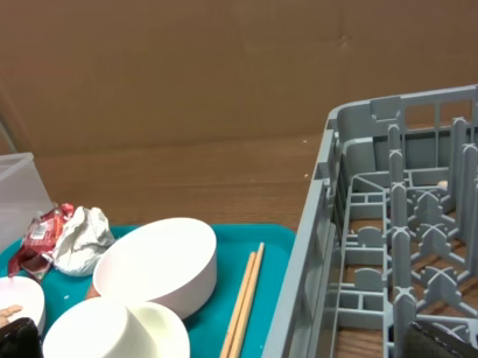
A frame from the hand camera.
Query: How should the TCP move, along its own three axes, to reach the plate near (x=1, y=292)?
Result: left: 25.4 centimeters, down: 20.5 centimeters, forward: 27.9 centimeters
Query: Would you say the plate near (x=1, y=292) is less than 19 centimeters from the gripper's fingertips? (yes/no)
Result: no
